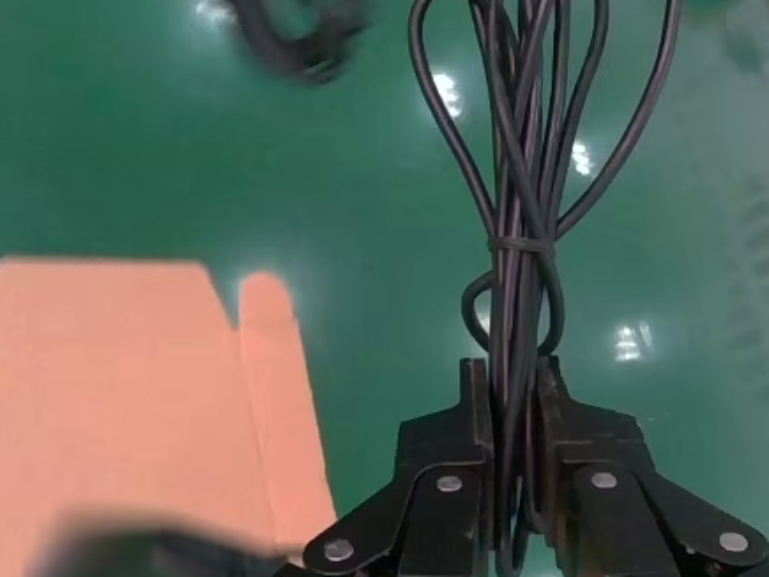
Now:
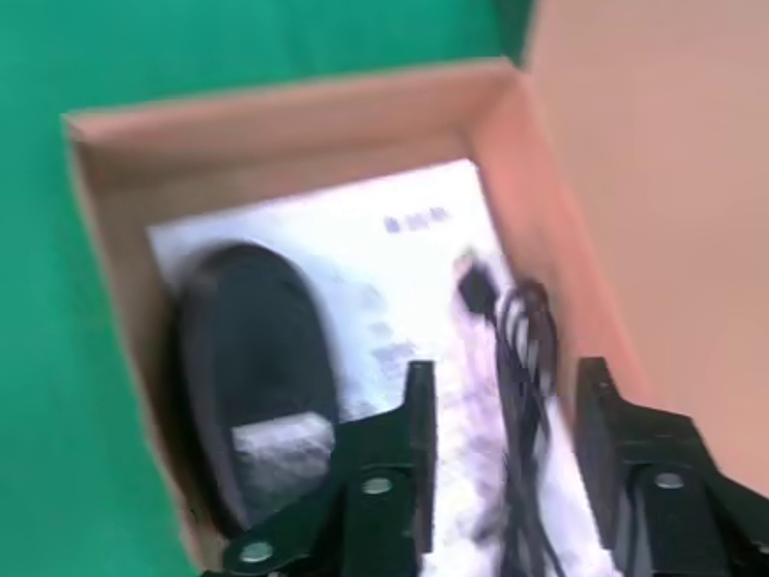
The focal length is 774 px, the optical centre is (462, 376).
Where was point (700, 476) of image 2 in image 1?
on the gripper
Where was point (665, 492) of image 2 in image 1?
on the gripper
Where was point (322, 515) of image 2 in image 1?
on the gripper
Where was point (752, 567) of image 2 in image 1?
on the gripper
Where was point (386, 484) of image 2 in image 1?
on the gripper
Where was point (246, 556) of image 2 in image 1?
on the gripper
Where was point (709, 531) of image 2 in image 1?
on the gripper
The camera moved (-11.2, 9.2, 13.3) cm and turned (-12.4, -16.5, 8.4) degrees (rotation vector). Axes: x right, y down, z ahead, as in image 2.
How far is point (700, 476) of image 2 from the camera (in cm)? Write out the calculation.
Match in image 1: it moves with the camera, so can't triangulate
Estimated depth ~ 10.8 cm
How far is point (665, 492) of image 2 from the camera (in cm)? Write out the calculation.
Match in image 1: it moves with the camera, so can't triangulate
Estimated depth ~ 10.3 cm
